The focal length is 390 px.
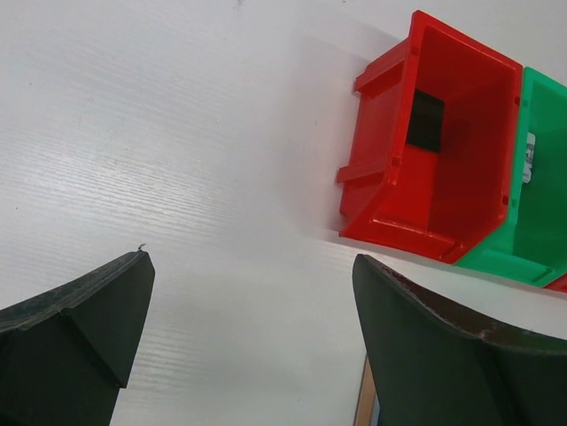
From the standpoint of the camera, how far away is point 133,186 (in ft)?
0.92

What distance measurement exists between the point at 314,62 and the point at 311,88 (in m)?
0.02

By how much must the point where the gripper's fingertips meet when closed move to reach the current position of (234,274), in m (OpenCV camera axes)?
(-0.027, 0.031, 0.158)

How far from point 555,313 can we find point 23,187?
54.8 cm

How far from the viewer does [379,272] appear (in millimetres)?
117

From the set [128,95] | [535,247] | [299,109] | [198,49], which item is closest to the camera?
[128,95]

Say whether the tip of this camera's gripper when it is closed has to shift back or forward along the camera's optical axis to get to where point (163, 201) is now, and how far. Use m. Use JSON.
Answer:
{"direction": "forward", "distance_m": 0.140}

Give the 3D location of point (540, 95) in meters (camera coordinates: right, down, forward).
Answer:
(0.237, -0.108, 0.366)

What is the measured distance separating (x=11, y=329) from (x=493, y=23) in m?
0.53

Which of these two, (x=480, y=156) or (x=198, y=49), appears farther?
(x=480, y=156)

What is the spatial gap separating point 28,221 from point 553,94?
449 mm

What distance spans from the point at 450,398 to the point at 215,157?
0.862 feet

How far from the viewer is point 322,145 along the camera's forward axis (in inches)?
13.62

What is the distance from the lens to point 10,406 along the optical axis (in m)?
0.07

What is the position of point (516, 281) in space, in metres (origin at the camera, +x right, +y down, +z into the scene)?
(0.257, 0.076, 0.434)

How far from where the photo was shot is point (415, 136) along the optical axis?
0.38 metres

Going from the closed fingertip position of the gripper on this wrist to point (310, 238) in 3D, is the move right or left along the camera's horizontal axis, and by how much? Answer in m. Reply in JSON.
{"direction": "right", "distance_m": 0.036}

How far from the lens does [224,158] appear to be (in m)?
0.31

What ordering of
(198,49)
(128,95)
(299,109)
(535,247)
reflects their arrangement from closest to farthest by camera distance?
(128,95)
(198,49)
(299,109)
(535,247)

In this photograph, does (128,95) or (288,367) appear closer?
(128,95)

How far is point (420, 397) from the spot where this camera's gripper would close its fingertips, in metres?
0.08

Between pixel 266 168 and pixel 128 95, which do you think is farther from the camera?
pixel 266 168

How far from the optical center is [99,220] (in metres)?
0.27

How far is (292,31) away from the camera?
342 mm

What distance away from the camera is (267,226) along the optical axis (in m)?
0.32

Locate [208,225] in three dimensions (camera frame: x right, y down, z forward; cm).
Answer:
(-6.0, 1.0, 30.1)

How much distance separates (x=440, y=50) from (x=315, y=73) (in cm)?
10.5
